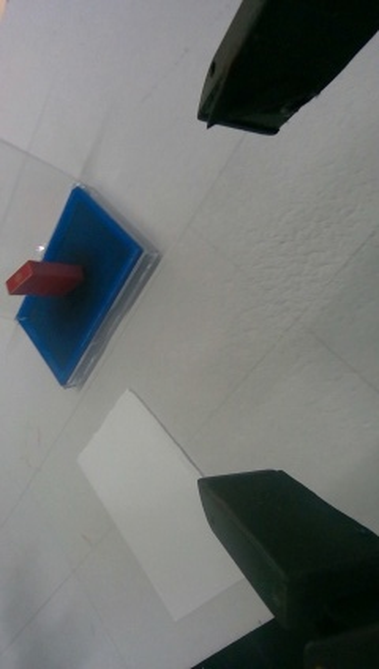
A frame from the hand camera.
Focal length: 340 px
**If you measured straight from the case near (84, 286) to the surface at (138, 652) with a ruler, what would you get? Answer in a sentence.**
As the crow flies, the case near (84, 286) to the surface at (138, 652) is 29.2 centimeters.

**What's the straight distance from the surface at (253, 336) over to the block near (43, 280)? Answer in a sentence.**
Going straight from the surface at (253, 336) to the block near (43, 280) covers 14.7 centimeters.

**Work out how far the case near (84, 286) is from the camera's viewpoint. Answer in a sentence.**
From the lens, the case near (84, 286) is about 25.6 centimeters away.

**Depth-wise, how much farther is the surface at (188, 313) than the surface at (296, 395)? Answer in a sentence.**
From the camera, the surface at (188, 313) is more distant than the surface at (296, 395) by 3.6 centimeters.

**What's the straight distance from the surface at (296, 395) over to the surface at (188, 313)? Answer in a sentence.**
The 3D distance between the surface at (296, 395) and the surface at (188, 313) comes to 8.4 centimeters.

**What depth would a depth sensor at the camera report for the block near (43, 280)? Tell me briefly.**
The scene depth at the block near (43, 280) is 23.4 centimeters.

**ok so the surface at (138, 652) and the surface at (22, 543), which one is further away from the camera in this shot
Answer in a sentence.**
Measured from the camera, the farther of the surface at (138, 652) and the surface at (22, 543) is the surface at (22, 543).

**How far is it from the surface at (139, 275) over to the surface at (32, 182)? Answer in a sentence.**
Between the surface at (139, 275) and the surface at (32, 182), the distance is 16.1 centimeters.

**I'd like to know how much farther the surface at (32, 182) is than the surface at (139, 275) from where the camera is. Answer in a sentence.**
The extra depth of the surface at (32, 182) over the surface at (139, 275) is 7.0 centimeters.

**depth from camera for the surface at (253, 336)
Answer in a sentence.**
In this image, the depth of the surface at (253, 336) is roughly 20.1 centimeters.

